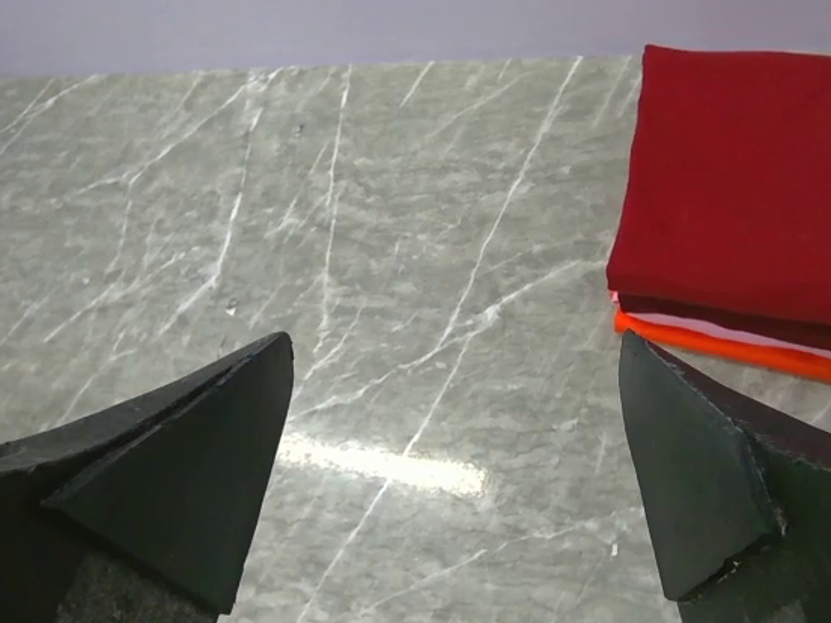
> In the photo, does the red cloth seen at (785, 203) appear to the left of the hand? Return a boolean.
false
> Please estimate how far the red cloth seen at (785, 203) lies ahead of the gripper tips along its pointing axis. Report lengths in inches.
7.0 in
